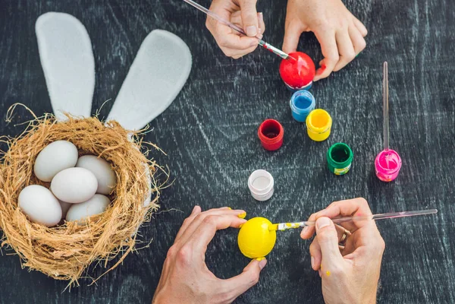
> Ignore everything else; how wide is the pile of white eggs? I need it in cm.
Approx. 11.4 centimeters.
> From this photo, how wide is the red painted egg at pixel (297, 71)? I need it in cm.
Approx. 4.5 centimeters.
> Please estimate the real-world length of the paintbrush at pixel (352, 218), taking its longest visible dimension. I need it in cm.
Approx. 20.0 centimeters.
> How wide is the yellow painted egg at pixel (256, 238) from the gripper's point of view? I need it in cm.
Approx. 4.3 centimeters.
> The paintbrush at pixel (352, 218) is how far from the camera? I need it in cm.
Approx. 90.7 centimeters.
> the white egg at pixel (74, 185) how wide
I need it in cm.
Approx. 3.9 centimeters.
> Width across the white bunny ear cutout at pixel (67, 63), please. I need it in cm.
Approx. 6.9 centimeters.
